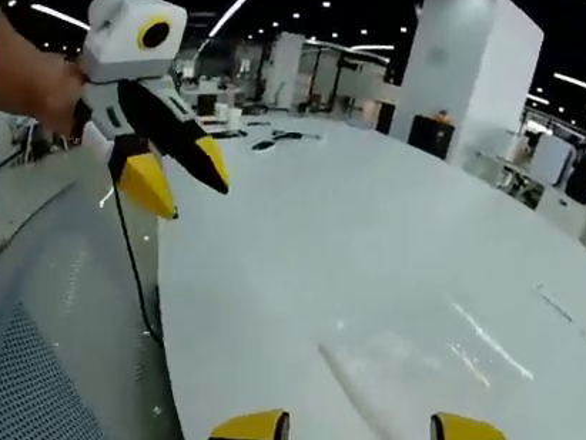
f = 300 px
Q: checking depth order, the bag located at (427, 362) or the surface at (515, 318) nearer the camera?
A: The bag located at (427, 362).
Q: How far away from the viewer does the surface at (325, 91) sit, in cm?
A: Around 680.0 centimeters.
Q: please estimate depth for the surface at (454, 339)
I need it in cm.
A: Around 29.5 centimeters.
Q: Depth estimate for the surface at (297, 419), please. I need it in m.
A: Around 0.208 meters.
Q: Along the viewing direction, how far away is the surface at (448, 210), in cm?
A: Around 68.5 centimeters.
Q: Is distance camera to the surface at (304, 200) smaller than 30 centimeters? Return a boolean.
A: False
